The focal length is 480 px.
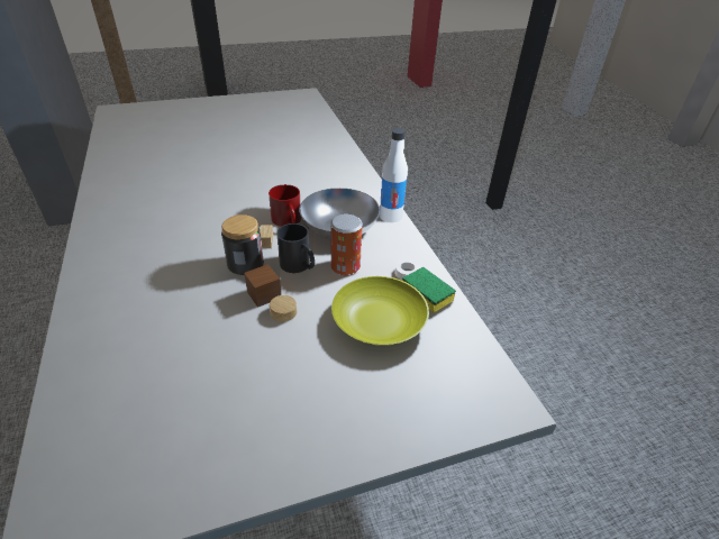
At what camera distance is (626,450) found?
1.554 meters

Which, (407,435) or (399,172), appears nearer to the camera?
(407,435)

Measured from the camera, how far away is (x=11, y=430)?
1.538 metres

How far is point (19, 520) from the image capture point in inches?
25.40

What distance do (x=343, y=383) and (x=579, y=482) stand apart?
3.435 ft

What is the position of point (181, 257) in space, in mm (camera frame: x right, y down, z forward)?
(-401, -27, 1081)

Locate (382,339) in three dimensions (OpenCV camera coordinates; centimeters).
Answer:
(4.3, 13.2, 90.5)

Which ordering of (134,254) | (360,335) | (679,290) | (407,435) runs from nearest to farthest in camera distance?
(407,435), (360,335), (134,254), (679,290)

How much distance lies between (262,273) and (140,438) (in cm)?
36.8

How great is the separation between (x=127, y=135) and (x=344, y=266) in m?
0.979

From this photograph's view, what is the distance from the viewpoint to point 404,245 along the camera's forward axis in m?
1.144

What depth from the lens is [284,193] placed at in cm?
120.9

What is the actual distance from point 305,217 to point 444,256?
126.9cm

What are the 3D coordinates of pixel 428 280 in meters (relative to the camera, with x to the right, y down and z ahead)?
(0.144, 0.022, 1.004)

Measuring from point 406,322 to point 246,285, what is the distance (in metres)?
0.334

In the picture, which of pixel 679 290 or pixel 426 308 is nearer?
pixel 426 308

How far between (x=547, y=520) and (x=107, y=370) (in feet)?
4.081

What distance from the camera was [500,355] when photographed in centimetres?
89.3

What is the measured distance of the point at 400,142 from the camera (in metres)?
1.093

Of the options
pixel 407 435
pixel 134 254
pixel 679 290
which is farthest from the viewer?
pixel 679 290

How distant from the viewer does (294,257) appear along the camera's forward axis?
3.365ft

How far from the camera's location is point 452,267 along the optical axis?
224.0cm

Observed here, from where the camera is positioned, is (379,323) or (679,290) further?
(679,290)
